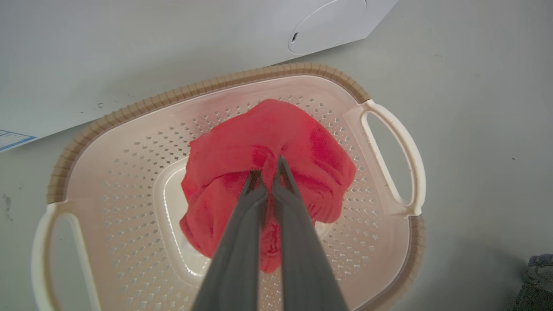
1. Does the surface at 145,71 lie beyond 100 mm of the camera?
yes
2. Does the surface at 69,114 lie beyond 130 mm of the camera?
yes
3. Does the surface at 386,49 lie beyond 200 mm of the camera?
yes
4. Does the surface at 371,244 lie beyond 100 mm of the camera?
yes
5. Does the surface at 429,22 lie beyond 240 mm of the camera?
yes
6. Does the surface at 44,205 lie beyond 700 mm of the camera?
no
